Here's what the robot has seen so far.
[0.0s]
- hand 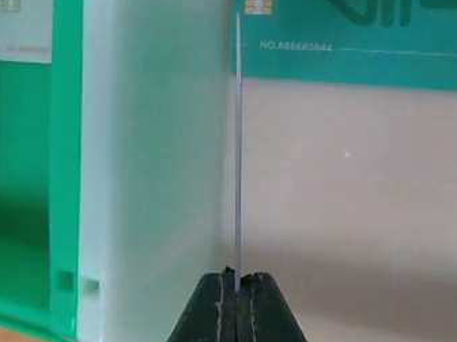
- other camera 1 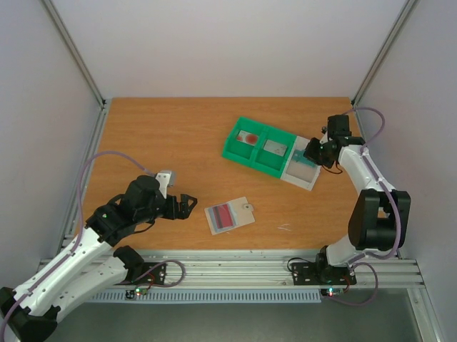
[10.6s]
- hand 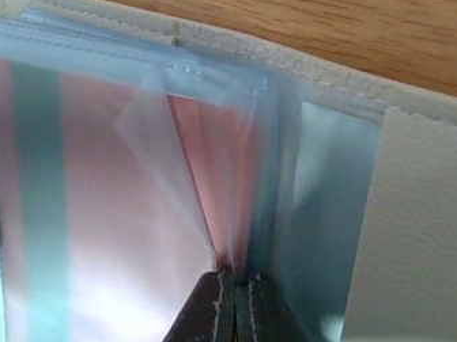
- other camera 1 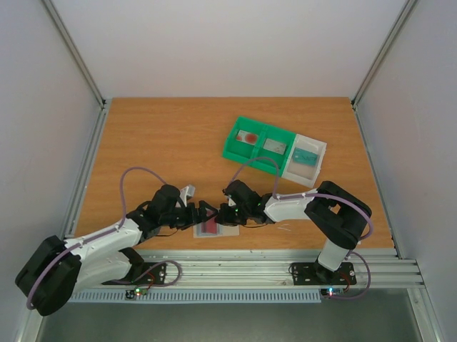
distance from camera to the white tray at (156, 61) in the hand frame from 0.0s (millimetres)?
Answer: 162
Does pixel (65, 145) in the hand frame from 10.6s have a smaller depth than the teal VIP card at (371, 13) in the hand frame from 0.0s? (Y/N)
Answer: Y
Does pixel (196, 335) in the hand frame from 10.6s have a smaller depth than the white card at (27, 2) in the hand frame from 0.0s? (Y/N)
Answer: Y
